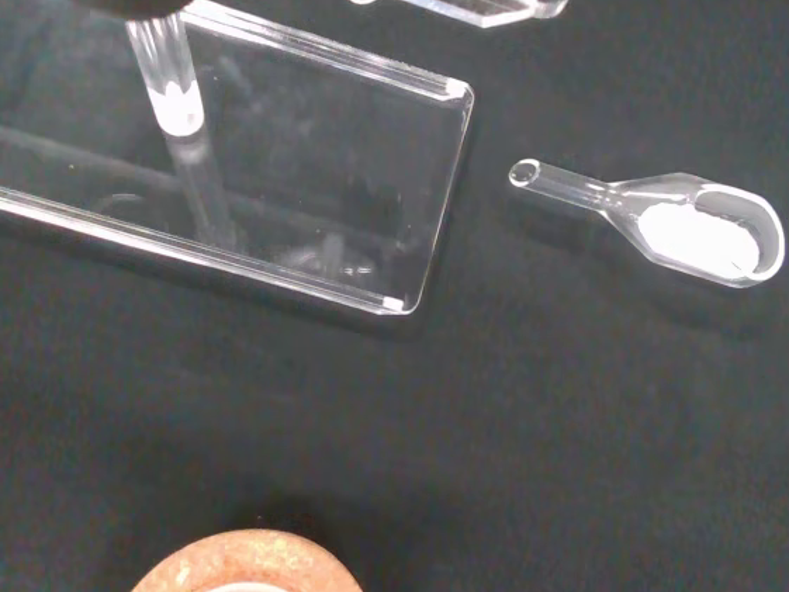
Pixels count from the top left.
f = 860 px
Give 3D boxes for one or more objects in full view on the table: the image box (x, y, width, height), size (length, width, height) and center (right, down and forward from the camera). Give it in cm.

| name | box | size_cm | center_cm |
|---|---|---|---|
| glass weighing funnel | [509, 159, 276, 129] | [10.3, 3.2, 2.3] | [9.4, -2.9, 31.2] |

